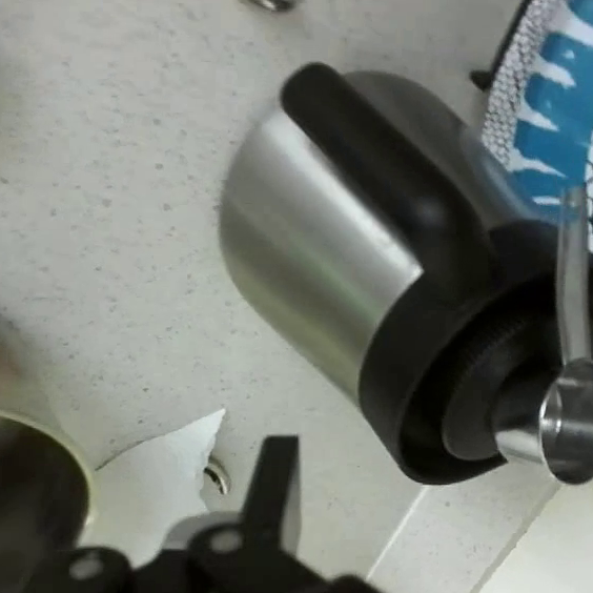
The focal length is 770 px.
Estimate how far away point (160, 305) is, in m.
0.439
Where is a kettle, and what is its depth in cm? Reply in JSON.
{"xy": [413, 324], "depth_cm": 31.2}
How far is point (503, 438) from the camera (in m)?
0.329
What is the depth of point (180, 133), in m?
0.379
